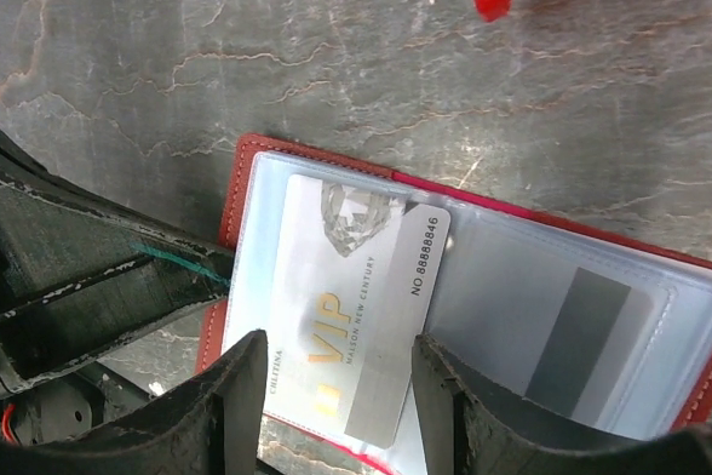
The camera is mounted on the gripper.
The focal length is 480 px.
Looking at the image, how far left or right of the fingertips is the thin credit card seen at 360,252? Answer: 7 mm to the right
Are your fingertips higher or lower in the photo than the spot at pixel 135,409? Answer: Higher
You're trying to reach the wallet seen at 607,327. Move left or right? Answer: Right
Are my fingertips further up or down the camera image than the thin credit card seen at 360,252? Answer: Down
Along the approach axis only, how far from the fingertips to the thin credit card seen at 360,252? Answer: 24 mm
